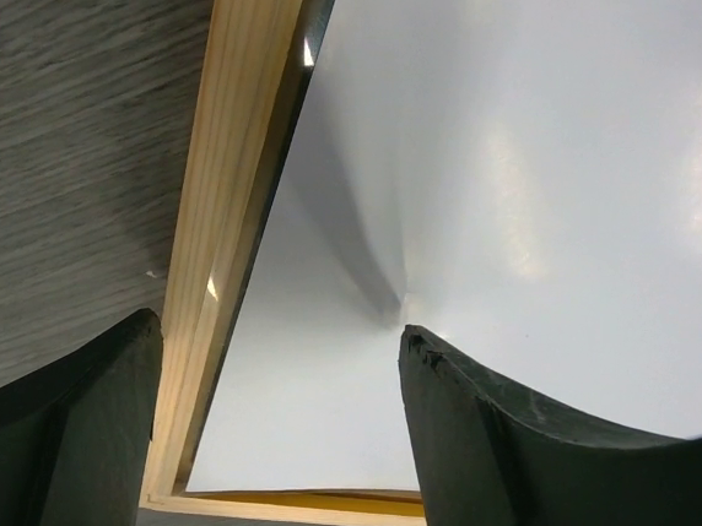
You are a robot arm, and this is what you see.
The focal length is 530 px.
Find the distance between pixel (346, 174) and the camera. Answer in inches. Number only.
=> 5
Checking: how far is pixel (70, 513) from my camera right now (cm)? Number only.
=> 8
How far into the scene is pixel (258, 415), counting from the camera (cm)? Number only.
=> 19
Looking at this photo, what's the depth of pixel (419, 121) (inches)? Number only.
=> 5
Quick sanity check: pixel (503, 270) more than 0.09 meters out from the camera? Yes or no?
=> Yes
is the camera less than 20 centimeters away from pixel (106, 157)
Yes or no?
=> Yes
